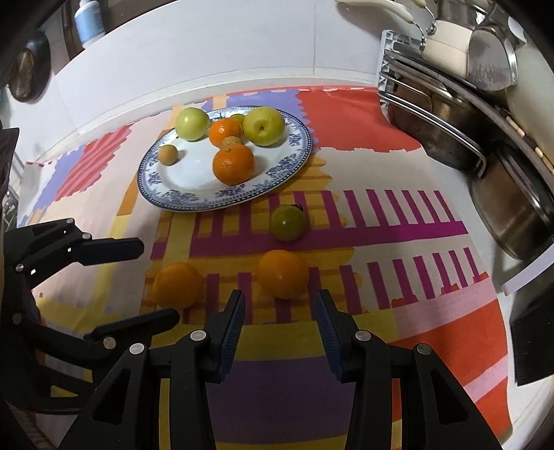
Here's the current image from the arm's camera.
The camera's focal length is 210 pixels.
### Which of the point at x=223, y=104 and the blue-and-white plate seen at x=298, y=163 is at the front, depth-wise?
blue-and-white plate seen at x=298, y=163

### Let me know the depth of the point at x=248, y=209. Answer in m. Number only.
0.19

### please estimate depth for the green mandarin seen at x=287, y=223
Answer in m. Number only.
0.16

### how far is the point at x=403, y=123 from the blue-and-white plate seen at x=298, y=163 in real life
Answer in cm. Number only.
19

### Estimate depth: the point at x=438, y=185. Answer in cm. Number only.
21

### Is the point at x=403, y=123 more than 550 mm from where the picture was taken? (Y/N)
N.

